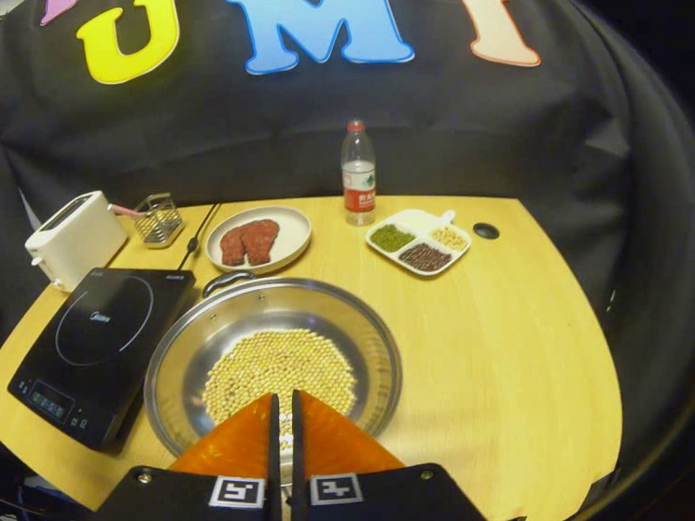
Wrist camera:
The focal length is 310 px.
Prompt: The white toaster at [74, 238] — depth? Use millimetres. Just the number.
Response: 395

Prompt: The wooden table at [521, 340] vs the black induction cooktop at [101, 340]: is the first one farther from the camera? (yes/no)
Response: yes

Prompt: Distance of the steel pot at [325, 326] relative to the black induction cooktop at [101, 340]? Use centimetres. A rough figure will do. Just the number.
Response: 31

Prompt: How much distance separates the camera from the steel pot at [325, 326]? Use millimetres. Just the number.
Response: 354

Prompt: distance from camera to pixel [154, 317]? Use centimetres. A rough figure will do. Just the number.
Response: 33

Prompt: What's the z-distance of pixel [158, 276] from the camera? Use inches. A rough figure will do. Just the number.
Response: 16

